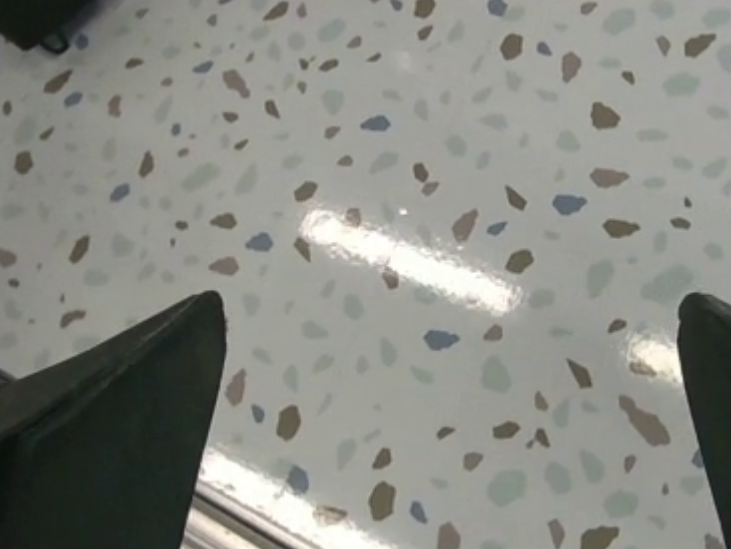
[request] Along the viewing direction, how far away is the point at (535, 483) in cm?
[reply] about 39.1 centimetres
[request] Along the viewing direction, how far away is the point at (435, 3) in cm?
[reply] about 50.3 centimetres
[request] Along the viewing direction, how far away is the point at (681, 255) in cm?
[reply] about 39.5 centimetres
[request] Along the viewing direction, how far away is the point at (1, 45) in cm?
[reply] about 65.0 centimetres
